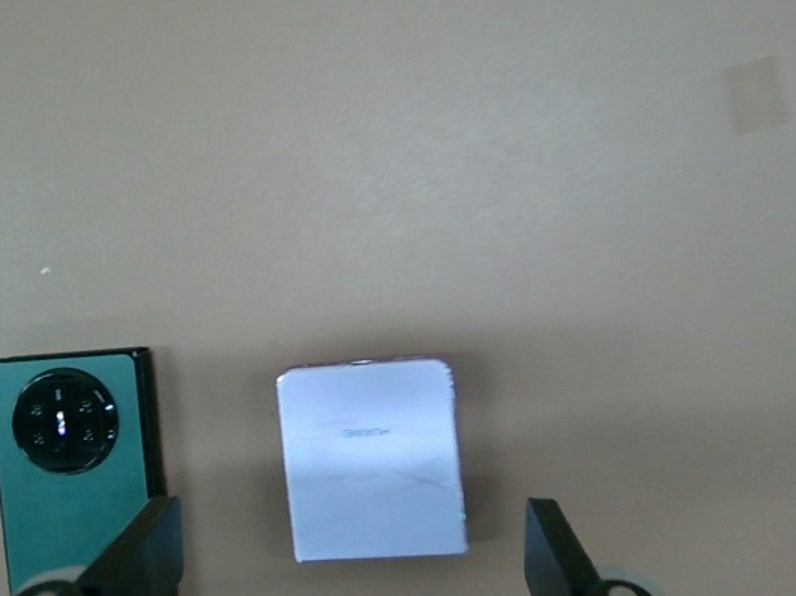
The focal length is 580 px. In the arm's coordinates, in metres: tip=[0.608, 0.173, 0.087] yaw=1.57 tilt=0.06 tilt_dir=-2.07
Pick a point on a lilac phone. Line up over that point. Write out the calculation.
Lilac phone: pixel (373, 460)
Where the gripper would land: (377, 426)
Gap right in the picture ≈ -0.002 m
Gap up in the picture ≈ -0.014 m
Picture right, in the arm's axes = (cos(yaw), sin(yaw)) = (cos(1.57), sin(1.57)) = (0.001, 1.000)
Picture up, in the arm's axes = (-sin(yaw), cos(yaw)) = (-1.000, 0.001)
Move = gap right × picture right + gap up × picture up = -0.002 × (0.001, 1.000) + (-0.014) × (-1.000, 0.001) = (0.014, -0.002) m
Goal = tip + move = (0.608, 0.173) + (0.014, -0.002) = (0.622, 0.171) m
Length of the move = √(0.014² + (-0.002)²) = 0.014 m
Already lined up (within 0.02 m)? 0.014 < 0.02, so yes
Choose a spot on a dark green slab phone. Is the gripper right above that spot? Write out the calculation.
Dark green slab phone: pixel (71, 473)
Where the gripper would land: (377, 426)
Gap right in the picture ≈ -0.136 m
Gap up in the picture ≈ -0.021 m
Picture right, in the arm's axes = (cos(yaw), sin(yaw)) = (cos(1.57), sin(1.57)) = (0.001, 1.000)
Picture up, in the arm's axes = (-sin(yaw), cos(yaw)) = (-1.000, 0.001)
Move = gap right × picture right + gap up × picture up = -0.136 × (0.001, 1.000) + (-0.021) × (-1.000, 0.001) = (0.021, -0.136) m
Goal = tip + move = (0.608, 0.173) + (0.021, -0.136) = (0.629, 0.037) m
Length of the move = √(0.021² + (-0.136)²) = 0.138 m
Lined up (within 0.02 m)? 0.138 ≥ 0.02, so no
